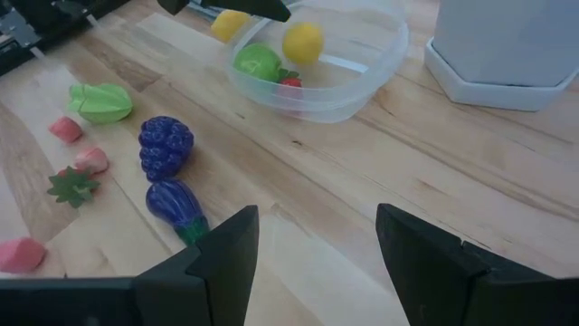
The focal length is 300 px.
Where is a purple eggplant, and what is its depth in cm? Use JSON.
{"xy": [176, 206], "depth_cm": 23.6}
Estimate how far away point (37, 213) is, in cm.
29.9
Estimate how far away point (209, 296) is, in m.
0.06
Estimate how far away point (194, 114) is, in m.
0.34
